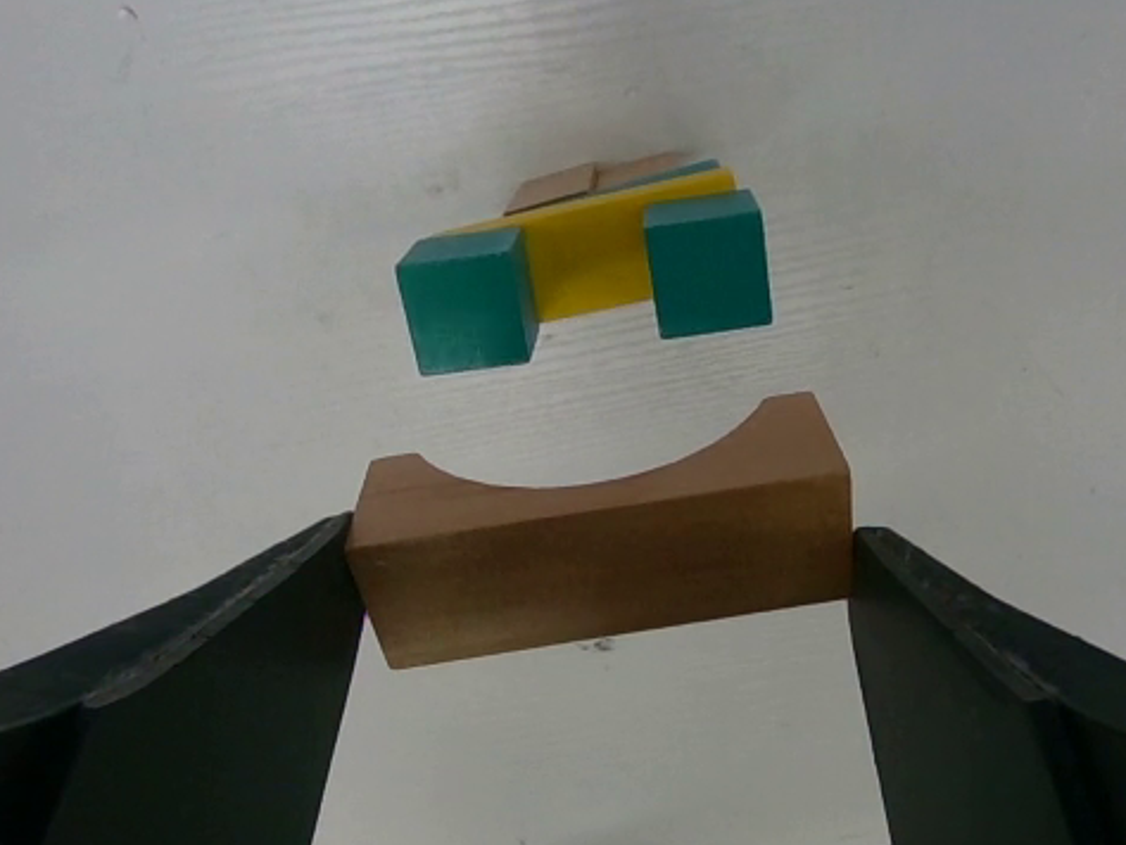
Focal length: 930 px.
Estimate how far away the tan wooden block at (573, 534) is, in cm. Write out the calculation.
True size ≈ 7.4 cm
Opposite edges: (352, 570), (849, 491)
Size in pixels = sqrt((849 - 352)^2 + (570 - 491)^2) = 503 px
Depth = focal length * true size / size in pixels = 930 * 7.4 / 503 = 13.7 cm
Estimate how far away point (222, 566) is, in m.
0.357
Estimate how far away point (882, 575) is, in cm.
12.9
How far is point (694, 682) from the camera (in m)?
0.381
